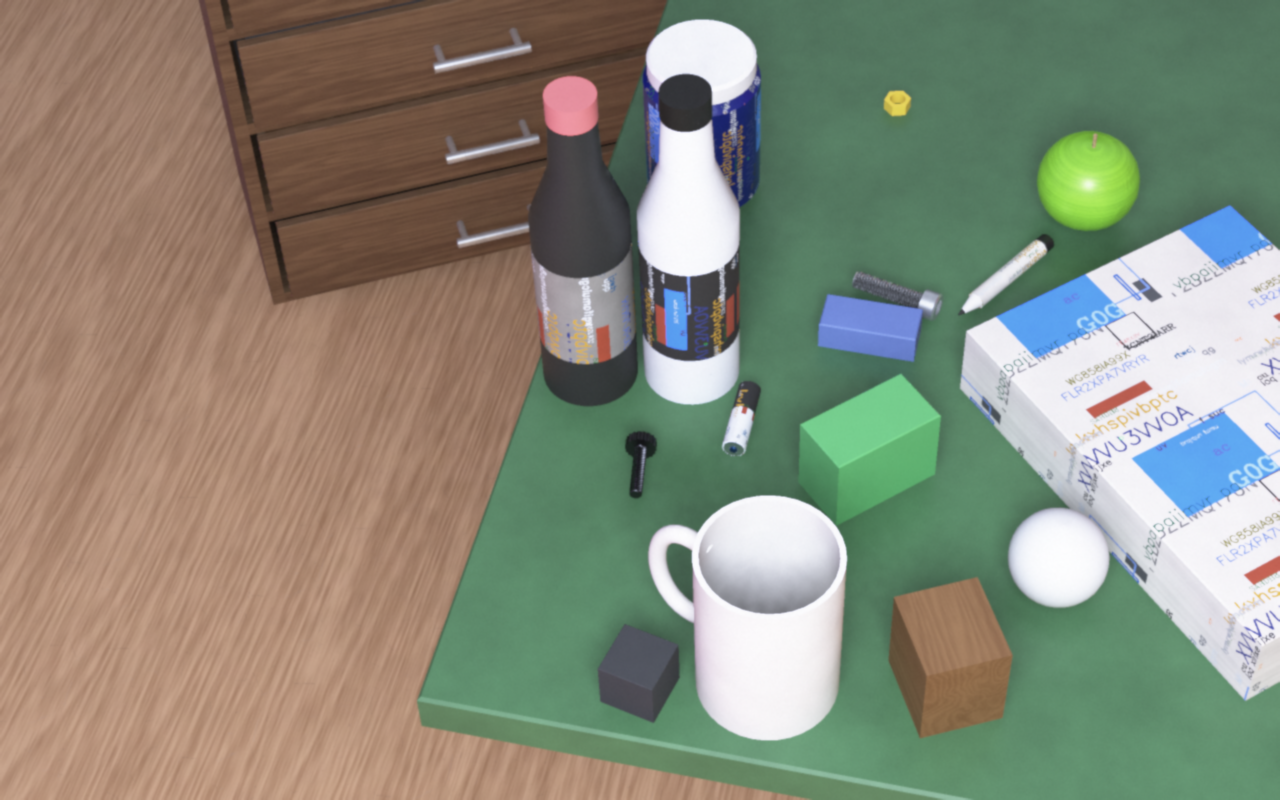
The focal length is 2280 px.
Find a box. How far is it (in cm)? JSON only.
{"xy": [868, 449], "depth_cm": 131.6}
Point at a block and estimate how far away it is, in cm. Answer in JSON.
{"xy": [949, 657], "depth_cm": 121.3}
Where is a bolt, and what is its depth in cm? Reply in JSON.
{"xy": [900, 294], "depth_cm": 145.3}
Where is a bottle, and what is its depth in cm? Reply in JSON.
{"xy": [582, 256], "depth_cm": 131.7}
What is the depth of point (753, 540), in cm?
124.4
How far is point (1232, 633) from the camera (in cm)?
124.3
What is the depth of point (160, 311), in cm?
255.4
